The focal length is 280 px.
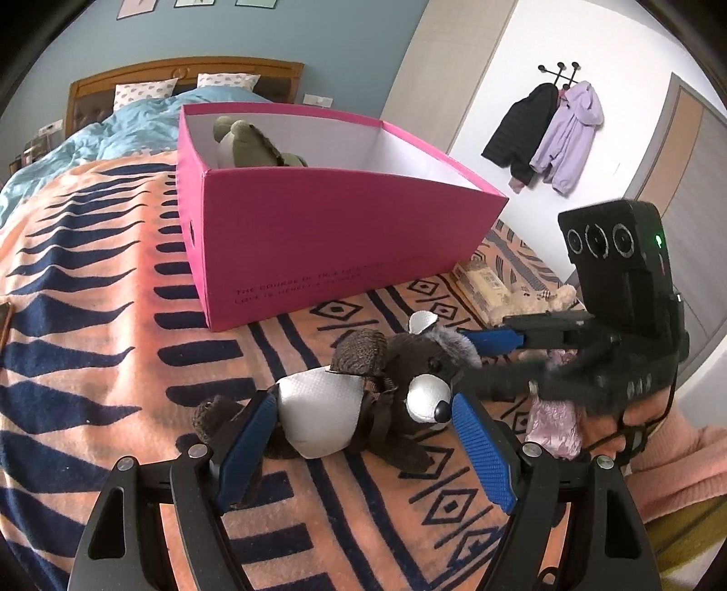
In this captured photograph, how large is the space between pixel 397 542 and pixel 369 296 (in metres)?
0.188

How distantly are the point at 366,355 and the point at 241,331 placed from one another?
10.3cm

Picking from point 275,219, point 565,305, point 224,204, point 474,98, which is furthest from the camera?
point 474,98

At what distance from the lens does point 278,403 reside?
0.116 meters

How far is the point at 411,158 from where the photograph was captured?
0.319 metres

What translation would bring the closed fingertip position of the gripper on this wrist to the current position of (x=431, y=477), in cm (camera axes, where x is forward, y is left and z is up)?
(1.8, -4.0, -6.1)

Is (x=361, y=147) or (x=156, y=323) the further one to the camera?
(x=361, y=147)

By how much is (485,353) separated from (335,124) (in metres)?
0.364

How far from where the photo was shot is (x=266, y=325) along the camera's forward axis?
18.6 cm

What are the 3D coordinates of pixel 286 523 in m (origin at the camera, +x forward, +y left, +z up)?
(0.107, 0.039, -0.099)

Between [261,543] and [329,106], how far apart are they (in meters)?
2.562

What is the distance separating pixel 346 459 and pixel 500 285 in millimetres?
237

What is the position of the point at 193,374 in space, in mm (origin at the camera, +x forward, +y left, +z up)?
(142, 103, -32)

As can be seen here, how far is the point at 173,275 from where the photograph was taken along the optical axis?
181 millimetres

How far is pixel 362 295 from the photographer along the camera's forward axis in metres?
0.239

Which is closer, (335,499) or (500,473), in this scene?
(500,473)

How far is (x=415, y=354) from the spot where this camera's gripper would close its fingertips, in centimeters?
3.0

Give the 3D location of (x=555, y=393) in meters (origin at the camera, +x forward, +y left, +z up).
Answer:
(0.094, -0.078, -0.030)

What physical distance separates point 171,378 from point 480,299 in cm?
27.8

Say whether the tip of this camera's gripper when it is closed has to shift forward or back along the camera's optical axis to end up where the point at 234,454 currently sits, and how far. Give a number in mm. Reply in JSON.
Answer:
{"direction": "back", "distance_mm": 61}

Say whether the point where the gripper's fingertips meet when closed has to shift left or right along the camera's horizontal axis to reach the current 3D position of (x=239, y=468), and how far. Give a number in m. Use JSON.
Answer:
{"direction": "left", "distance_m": 0.038}

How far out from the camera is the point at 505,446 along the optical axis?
0.071 metres

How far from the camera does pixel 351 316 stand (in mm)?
219

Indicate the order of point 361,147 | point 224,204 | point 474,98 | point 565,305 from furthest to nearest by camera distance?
point 474,98, point 361,147, point 565,305, point 224,204

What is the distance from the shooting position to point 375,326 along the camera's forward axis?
22.0 centimetres

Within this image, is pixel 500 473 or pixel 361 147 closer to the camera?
pixel 500 473

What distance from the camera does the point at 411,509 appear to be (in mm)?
131
